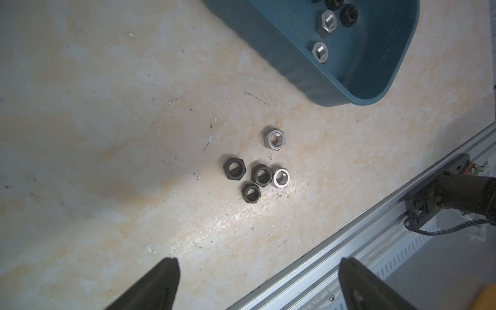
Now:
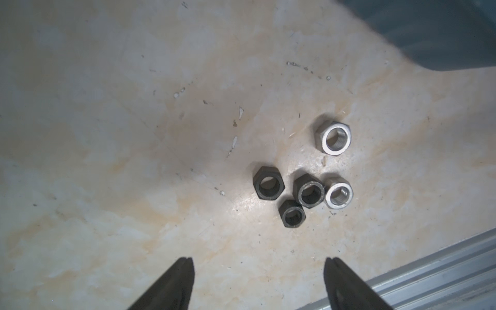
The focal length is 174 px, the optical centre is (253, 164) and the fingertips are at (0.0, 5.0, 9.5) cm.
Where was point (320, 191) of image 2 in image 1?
[269, 173]
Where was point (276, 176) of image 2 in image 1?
[240, 161]
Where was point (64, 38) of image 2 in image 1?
[88, 54]
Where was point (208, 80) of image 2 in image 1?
[194, 95]
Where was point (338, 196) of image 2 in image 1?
[281, 179]
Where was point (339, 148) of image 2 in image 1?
[279, 145]
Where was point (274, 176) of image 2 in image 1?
[239, 162]
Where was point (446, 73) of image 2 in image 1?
[330, 109]
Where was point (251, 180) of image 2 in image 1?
[222, 167]
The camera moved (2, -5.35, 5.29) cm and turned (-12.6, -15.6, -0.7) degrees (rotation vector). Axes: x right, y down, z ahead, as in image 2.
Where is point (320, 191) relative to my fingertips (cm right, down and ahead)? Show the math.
Same point in image 1: (269, 173)
Lens distortion: small
Without the rotation = (269, 173) rotated by (12.6, 15.6, 0.7) degrees = (320, 134)
Shift in y = 134 - 191 = -57 px
Pixels from centre = 134 - 164 = -30 px
Depth = (focal length * move down - pixels from centre * move ahead) / shift = (174 * (-5.35) - (-30) * 5.29) / (-57) = (-930.9 - (-158.7)) / (-57) = -772.2 / (-57) = 13.5 cm
Right of the camera = (x - centre x) * depth / focal length = (320 - 253) * 13.5 / 174 = 5.2 cm
Down from the camera = (y - centre y) * depth / focal length = (191 - 164) * 13.5 / 174 = 2.1 cm
Offset = (right, down, depth) - fingertips = (5.2, 2.1, 13.5) - (0.0, 5.0, 9.5) = (5.2, -2.9, 4.0) cm
Would the fingertips close on that exact spot? no
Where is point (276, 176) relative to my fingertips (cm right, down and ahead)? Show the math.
Same point in image 1: (240, 161)
Lens distortion: small
Without the rotation = (240, 161) rotated by (12.6, 15.6, 0.7) degrees = (289, 121)
Shift in y = 121 - 176 = -55 px
Pixels from centre = 121 - 164 = -43 px
Depth = (focal length * move down - pixels from centre * move ahead) / shift = (174 * (-5.35) - (-43) * 5.29) / (-55) = (-930.9 - (-227.47)) / (-55) = -703.43 / (-55) = 12.8 cm
Right of the camera = (x - centre x) * depth / focal length = (276 - 253) * 12.8 / 174 = 1.7 cm
Down from the camera = (y - centre y) * depth / focal length = (176 - 164) * 12.8 / 174 = 0.9 cm
Offset = (right, down, depth) - fingertips = (1.7, 0.9, 12.8) - (0.0, 5.0, 9.5) = (1.7, -4.1, 3.3) cm
Would the fingertips close on that exact spot? no
